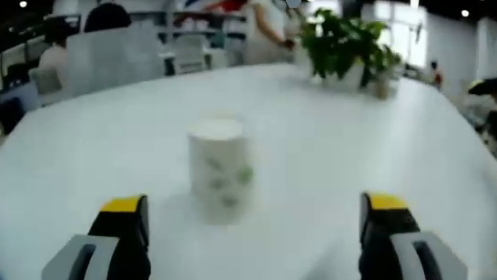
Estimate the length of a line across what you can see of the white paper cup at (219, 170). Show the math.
Physical span ≈ 5.1 cm
Edges: (190, 172), (252, 169)
Apparent span = √((252 − 190)² + (172 − 169)²) = 62 px
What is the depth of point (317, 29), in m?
0.577
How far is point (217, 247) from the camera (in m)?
0.131
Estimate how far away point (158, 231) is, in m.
0.139
